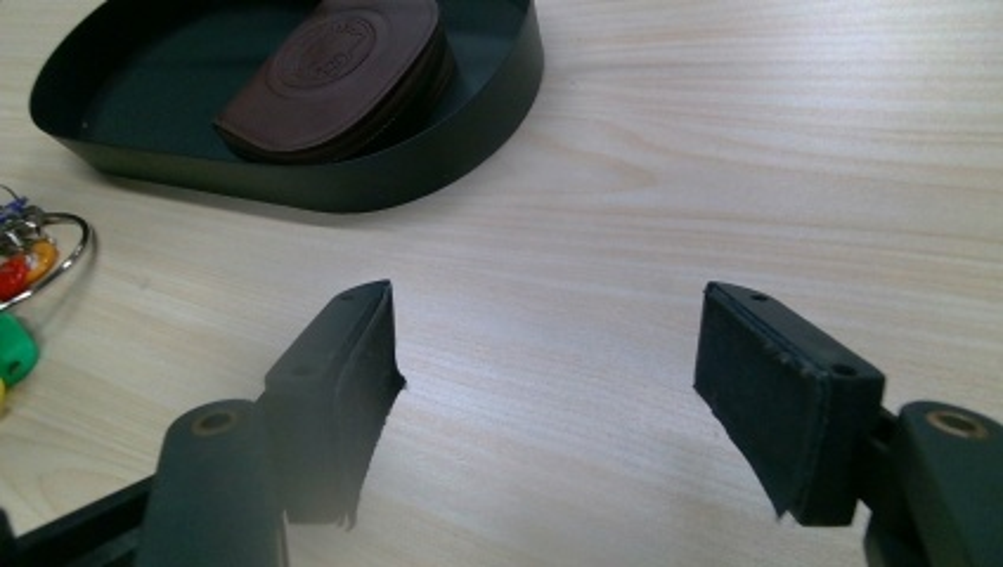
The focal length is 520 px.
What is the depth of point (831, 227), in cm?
16.3
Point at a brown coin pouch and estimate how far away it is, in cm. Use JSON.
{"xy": [344, 93], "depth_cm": 21.1}
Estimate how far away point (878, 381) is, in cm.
6.6
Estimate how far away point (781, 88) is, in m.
0.194
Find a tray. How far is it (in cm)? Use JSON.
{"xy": [140, 76], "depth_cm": 32.3}
